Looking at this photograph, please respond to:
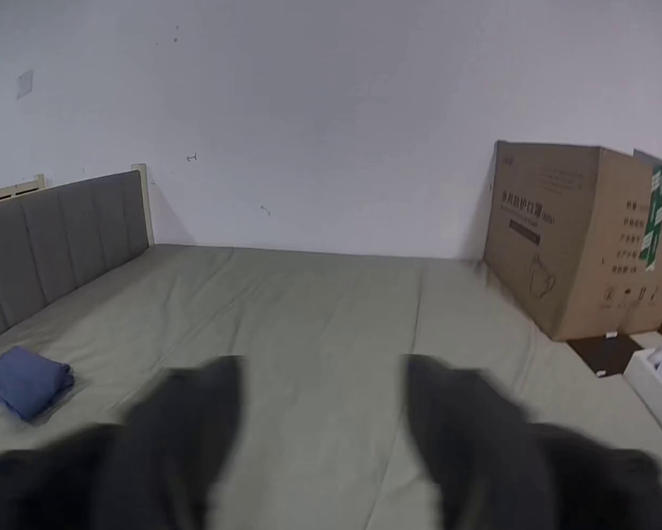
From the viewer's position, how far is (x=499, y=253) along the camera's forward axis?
104.7 centimetres

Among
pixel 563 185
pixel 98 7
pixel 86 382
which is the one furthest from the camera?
pixel 98 7

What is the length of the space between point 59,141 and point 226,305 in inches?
59.15

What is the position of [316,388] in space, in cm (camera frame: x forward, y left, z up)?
(54.8, 2.5, -23.4)

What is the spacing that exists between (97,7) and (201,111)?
99.0 cm

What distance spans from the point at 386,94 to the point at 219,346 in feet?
3.341

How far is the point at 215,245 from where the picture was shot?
1304mm

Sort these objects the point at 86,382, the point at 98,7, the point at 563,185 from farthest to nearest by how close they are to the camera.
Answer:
the point at 98,7 → the point at 563,185 → the point at 86,382

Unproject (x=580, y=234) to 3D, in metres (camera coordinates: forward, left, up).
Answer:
(0.575, -0.604, 0.055)

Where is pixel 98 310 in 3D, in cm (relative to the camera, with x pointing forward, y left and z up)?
(71.5, 67.4, -15.1)

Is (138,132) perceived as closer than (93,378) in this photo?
No

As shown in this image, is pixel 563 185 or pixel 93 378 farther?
pixel 563 185

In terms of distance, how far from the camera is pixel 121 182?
40.25 inches

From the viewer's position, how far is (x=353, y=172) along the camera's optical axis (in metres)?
1.138

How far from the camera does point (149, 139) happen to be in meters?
1.137

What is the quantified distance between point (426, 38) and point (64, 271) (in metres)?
1.562

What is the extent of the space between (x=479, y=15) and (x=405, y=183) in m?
0.784

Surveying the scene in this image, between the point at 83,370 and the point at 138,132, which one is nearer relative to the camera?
the point at 83,370

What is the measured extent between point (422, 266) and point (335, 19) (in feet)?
3.347

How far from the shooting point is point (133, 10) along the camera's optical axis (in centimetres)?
88.9

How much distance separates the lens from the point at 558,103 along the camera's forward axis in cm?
92.9

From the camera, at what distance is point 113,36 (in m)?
0.937

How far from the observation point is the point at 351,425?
0.470 m
